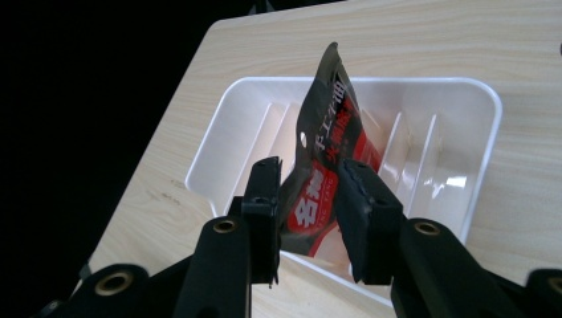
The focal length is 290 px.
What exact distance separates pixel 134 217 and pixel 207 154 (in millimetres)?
260

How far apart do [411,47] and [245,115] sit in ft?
0.623

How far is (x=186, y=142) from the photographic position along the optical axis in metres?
0.461

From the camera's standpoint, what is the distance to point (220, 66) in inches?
19.20

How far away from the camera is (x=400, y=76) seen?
298 millimetres

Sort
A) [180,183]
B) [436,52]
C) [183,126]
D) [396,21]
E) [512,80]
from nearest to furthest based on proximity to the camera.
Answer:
1. [512,80]
2. [436,52]
3. [396,21]
4. [180,183]
5. [183,126]

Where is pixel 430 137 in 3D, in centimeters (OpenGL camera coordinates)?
(10.2, 1.5, -19.6)

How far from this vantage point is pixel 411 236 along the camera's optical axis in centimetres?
6.6

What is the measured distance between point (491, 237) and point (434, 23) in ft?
0.719

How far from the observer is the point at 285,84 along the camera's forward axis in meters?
0.260

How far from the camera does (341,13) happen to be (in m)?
0.378

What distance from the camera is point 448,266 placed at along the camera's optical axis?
0.056 m

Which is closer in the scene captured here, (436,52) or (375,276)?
(375,276)

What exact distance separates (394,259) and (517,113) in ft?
0.760

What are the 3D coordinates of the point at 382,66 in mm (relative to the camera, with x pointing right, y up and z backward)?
(111, 100, -314)

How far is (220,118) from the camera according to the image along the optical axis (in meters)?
0.291
